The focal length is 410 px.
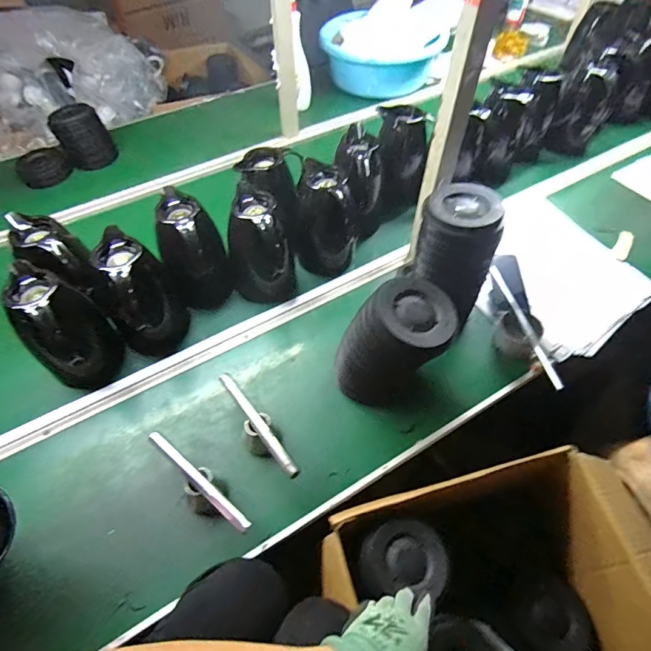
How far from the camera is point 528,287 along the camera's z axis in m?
0.838

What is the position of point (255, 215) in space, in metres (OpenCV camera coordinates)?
(-0.122, -0.191, 0.713)

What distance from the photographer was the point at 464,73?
1.943 feet

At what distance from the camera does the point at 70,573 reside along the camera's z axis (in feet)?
1.818

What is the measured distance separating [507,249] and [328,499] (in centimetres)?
63.0

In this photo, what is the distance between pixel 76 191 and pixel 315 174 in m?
0.766

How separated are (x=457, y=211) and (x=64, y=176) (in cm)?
104.6

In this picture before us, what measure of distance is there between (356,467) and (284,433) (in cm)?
13.1

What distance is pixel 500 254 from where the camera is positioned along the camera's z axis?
87.2 cm

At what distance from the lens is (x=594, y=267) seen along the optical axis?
0.878 metres

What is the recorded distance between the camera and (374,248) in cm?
94.9

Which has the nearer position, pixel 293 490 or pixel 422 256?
pixel 293 490

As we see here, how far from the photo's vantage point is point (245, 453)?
2.121ft

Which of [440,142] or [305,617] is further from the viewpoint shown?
[440,142]

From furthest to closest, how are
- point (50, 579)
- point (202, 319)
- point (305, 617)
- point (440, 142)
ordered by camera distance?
point (202, 319)
point (440, 142)
point (50, 579)
point (305, 617)

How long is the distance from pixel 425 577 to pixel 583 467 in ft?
0.972

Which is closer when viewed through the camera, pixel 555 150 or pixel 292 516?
pixel 292 516

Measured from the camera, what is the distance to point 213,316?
0.843 meters

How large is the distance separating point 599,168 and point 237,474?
1.153 m

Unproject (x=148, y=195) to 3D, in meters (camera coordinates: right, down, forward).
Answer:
(-0.462, -0.338, 1.062)

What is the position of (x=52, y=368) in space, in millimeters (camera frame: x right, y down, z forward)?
(-474, 75, 701)

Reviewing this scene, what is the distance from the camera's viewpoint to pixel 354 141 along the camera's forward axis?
851 millimetres

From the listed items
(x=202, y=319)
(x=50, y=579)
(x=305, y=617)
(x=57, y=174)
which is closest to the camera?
(x=305, y=617)
